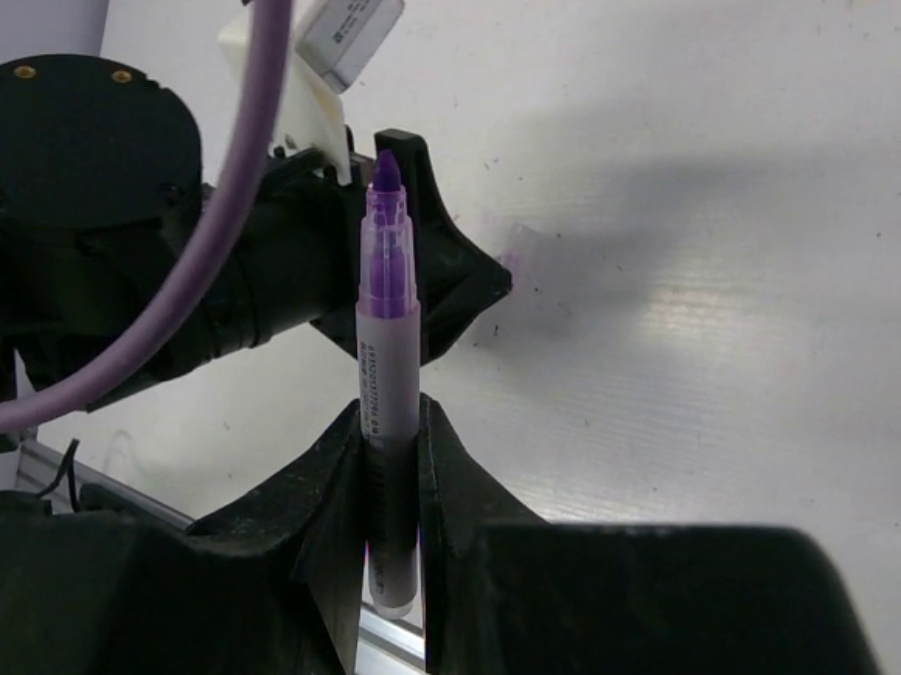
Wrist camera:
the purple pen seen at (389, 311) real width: 1.0 cm
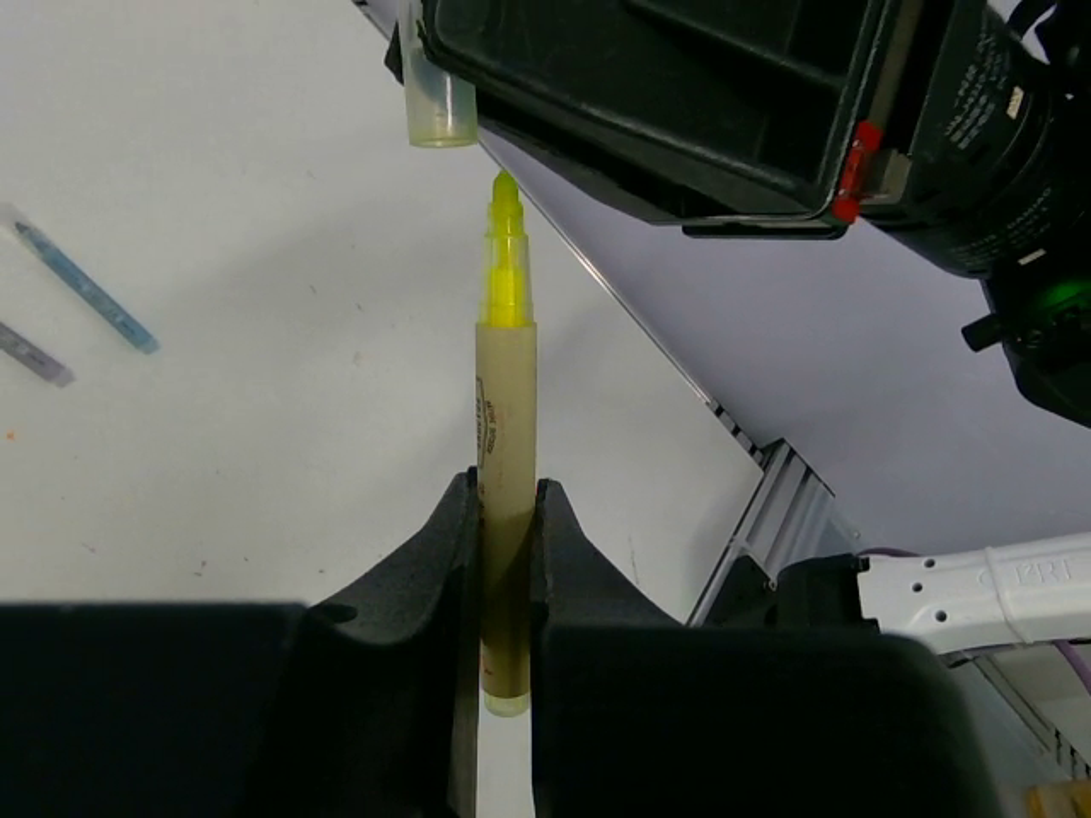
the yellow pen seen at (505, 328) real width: 1.0 cm
